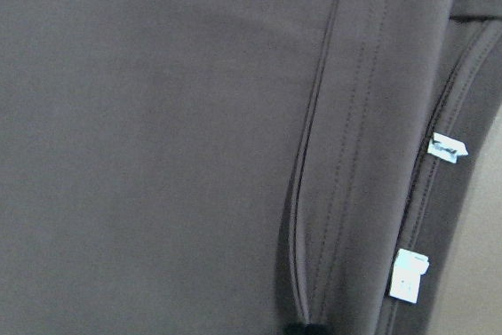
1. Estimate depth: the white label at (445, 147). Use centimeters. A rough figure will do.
17
